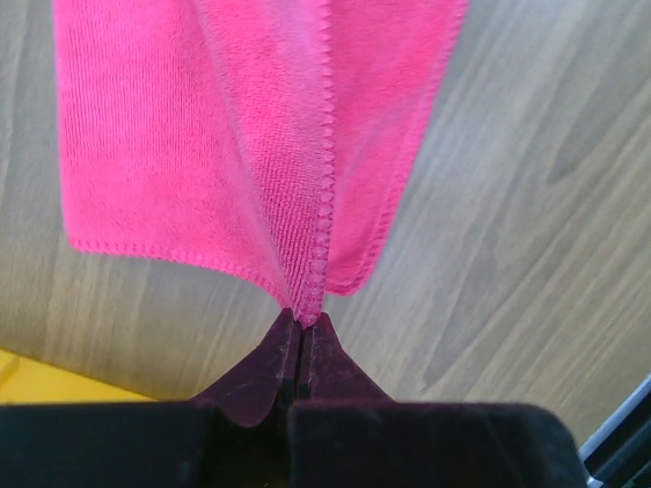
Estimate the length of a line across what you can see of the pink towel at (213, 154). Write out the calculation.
True span ≈ 14.4 cm
Opposite edges: (60, 154), (415, 154)
Span in the image = 415 - 60 = 355 px
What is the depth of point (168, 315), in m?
0.224
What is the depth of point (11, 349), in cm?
23.3
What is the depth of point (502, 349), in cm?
23.0
